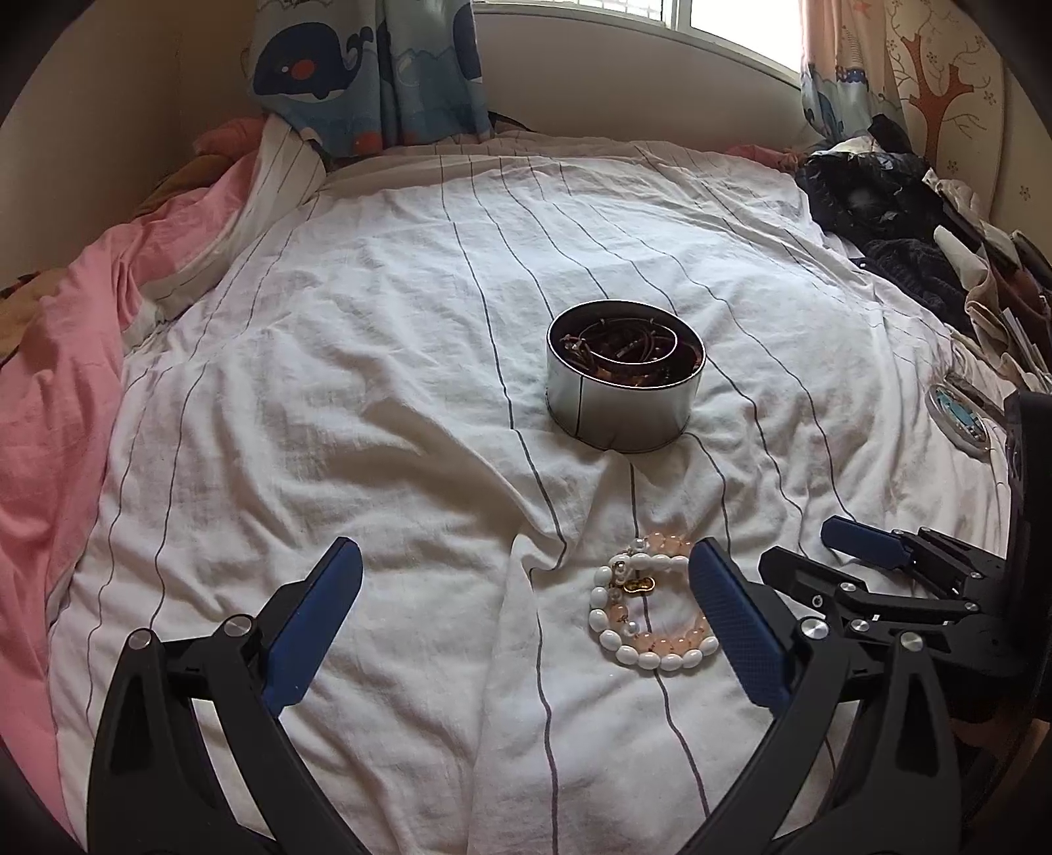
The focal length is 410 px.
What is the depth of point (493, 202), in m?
0.541
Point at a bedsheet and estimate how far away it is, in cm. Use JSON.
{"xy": [356, 384], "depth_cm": 22.9}
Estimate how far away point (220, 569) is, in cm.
15.3
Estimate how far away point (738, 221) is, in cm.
57.1
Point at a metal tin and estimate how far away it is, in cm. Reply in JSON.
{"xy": [630, 419], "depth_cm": 21.1}
